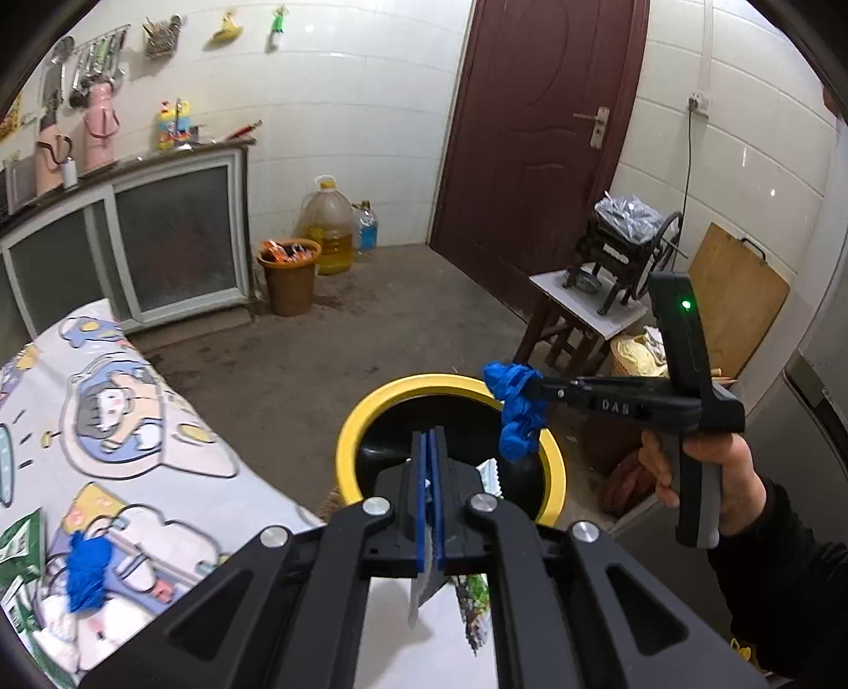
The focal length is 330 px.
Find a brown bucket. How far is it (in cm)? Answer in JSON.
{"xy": [289, 280], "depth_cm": 119.0}
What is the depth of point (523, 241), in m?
1.45
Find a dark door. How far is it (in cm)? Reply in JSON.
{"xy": [536, 132], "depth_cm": 114.3}
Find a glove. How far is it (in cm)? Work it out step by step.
Position in the image: (517, 411)
Opposite edges: (510, 363), (528, 455)
Size in pixels = sqrt((528 - 510)^2 + (455 - 363)^2) = 94 px
Actual size: about 8.2 cm
Distance from the camera = focal length * actual size / size in pixels = 330 * 8.2 / 94 = 28.8 cm
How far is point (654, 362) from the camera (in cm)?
73.9
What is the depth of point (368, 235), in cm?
169.2
